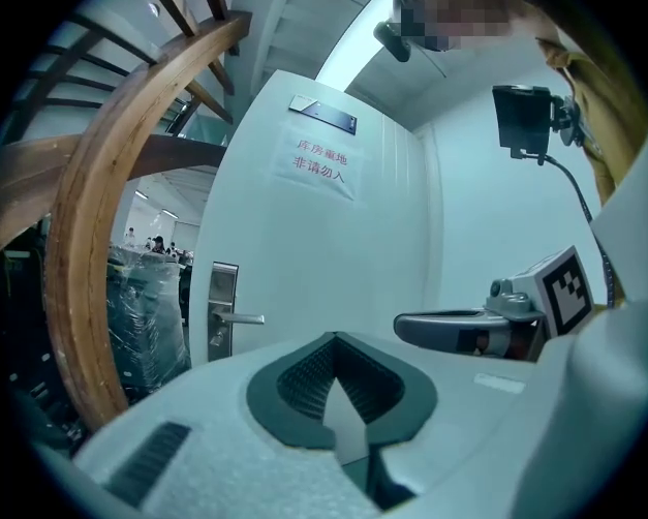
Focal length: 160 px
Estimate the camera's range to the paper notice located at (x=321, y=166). Somewhere near 48.7 cm.
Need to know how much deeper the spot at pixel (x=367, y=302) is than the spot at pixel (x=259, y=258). The spot at pixel (x=367, y=302) is 11.3 cm farther back.
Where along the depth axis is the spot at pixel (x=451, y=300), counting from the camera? 53.5 cm or so.
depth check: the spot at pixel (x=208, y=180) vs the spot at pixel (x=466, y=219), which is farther The spot at pixel (x=208, y=180) is further.
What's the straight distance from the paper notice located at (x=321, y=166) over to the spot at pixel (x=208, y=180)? The distance is about 284.3 cm.
